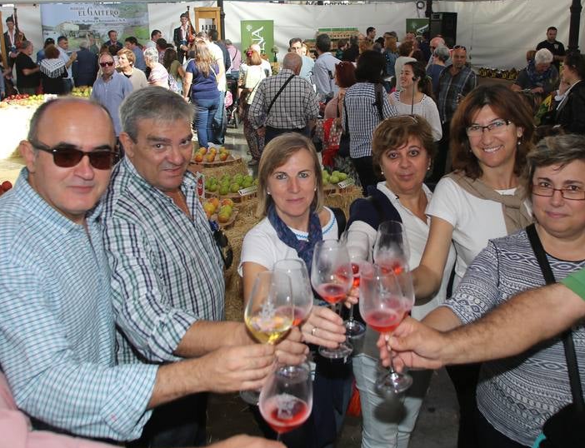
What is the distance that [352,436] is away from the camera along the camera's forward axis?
369cm

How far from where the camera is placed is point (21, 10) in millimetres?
14778

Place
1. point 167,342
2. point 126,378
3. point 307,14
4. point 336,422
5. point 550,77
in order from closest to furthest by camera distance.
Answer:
point 126,378
point 167,342
point 336,422
point 550,77
point 307,14

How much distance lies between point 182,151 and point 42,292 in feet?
2.61

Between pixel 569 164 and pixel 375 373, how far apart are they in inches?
44.6

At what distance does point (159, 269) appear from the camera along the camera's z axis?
217 cm

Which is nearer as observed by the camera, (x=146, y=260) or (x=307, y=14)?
(x=146, y=260)

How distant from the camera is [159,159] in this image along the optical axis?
2255 mm

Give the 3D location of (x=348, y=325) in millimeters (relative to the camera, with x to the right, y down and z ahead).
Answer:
(222, 391, 2324)

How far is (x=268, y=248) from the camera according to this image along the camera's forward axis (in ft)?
7.69

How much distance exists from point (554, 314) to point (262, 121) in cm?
558

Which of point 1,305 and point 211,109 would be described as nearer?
point 1,305

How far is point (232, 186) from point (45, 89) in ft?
32.7

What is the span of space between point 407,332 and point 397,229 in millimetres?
486

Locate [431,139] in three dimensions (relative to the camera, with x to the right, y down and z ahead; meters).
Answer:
(0.68, -0.41, 2.84)

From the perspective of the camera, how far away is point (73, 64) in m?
13.7

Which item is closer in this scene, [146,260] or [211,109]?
[146,260]

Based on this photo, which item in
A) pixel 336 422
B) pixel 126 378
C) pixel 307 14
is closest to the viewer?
pixel 126 378

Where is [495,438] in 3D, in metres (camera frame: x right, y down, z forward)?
(0.74, 0.78, 2.16)

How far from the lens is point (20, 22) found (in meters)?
14.9

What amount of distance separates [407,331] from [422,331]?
0.05m

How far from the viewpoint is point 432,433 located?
144 inches

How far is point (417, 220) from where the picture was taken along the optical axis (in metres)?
2.71
